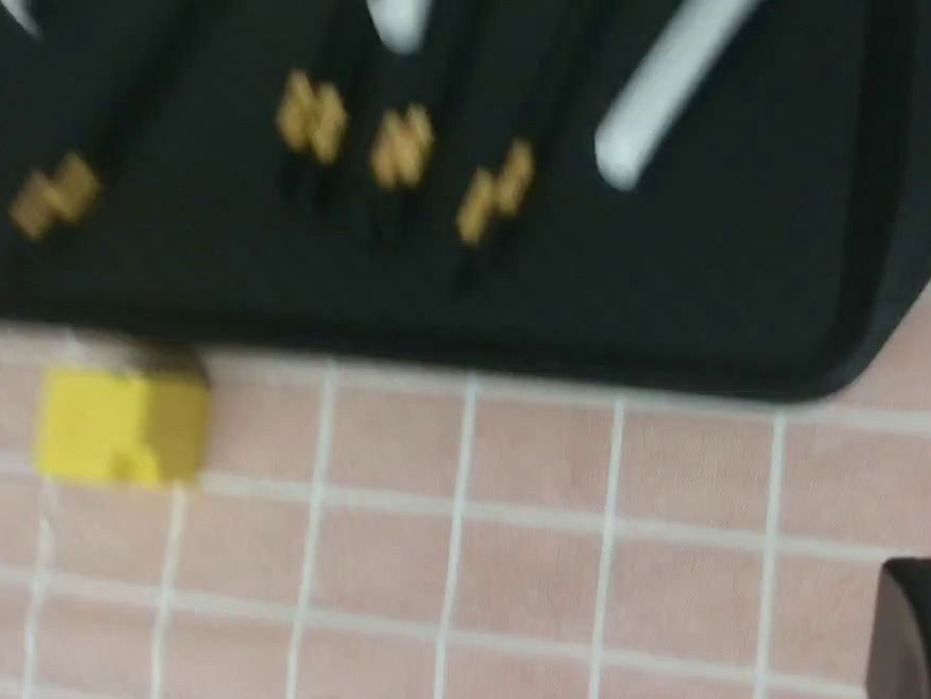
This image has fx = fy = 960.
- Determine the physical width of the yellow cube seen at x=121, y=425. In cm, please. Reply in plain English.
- Width-wise, the yellow cube seen at x=121, y=425 comes in at 3.5 centimeters.
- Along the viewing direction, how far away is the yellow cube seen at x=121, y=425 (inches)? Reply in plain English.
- Looking through the camera, the yellow cube seen at x=121, y=425 is about 11.8 inches away.
